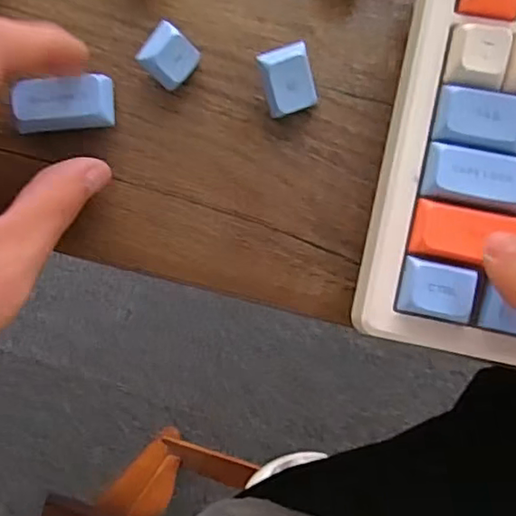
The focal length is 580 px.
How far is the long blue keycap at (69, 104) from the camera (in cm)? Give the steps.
Opposite edges: (11, 108), (115, 99)
Actual span: about 3.9 cm
Span in the image = sqrt((115 - 11)^2 + (108 - 99)^2) = 104 px
Distance = focal length * actual span / span in the image = 580 * 3.9 / 104 = 21.8 cm
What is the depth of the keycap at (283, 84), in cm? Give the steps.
Opposite edges: (279, 47), (297, 113)
Actual span: about 2.5 cm
Span in the image = sqrt((297 - 279)^2 + (113 - 47)^2) = 68 px
Distance = focal length * actual span / span in the image = 580 * 2.5 / 68 = 21.3 cm
